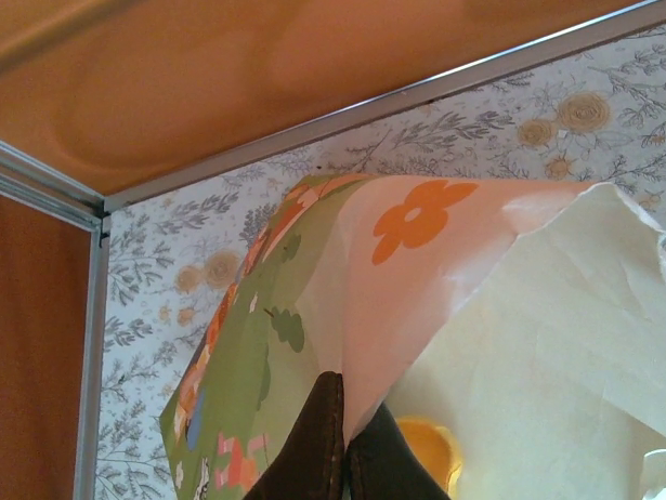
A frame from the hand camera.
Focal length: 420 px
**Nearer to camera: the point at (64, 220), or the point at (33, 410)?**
The point at (33, 410)

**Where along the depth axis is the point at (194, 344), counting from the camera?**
407 mm

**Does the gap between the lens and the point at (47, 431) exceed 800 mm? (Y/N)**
N

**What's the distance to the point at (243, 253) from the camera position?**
422 mm

